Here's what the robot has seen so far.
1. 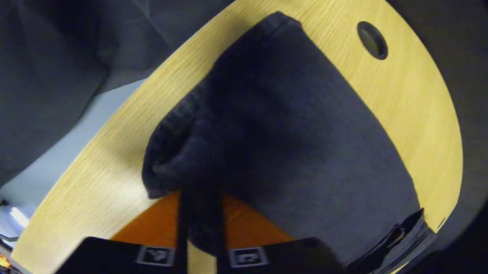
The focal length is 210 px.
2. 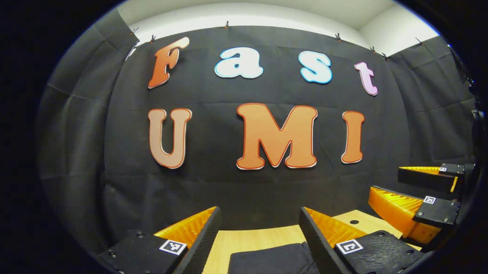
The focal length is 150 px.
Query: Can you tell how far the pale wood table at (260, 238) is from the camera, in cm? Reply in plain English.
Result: Maybe 58.9 centimeters.
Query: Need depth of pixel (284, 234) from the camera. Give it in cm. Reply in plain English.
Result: It's 60.0 centimeters away.
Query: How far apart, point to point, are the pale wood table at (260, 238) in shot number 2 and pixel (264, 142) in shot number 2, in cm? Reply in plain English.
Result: It's about 55.0 centimeters.
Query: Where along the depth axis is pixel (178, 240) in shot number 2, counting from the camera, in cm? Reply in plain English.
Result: 7.6 centimeters, roughly.
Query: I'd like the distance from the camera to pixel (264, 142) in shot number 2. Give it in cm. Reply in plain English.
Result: I'd estimate 64.7 centimeters.
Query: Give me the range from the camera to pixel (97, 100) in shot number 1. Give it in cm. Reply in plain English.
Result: Approximately 80.5 centimeters.
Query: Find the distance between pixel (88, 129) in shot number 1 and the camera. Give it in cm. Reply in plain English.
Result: Somewhere near 81.3 centimeters.
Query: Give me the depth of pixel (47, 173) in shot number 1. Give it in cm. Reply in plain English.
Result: I'd say 74.9 centimeters.
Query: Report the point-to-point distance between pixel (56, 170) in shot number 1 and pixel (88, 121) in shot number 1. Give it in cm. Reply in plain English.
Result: That's roughly 40.0 centimeters.
